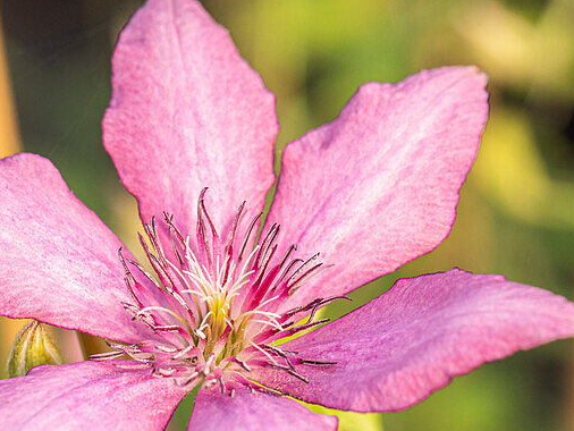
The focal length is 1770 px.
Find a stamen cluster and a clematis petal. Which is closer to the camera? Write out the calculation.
Stamen cluster: pixel (218, 301), depth: about 23.9 cm
Clematis petal: pixel (425, 338), depth: about 20.4 cm
Depths: 20.4 < 23.9
Closer to the camera: clematis petal
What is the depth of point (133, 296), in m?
0.233
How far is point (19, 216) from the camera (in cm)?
21.9
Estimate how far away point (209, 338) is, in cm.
23.8
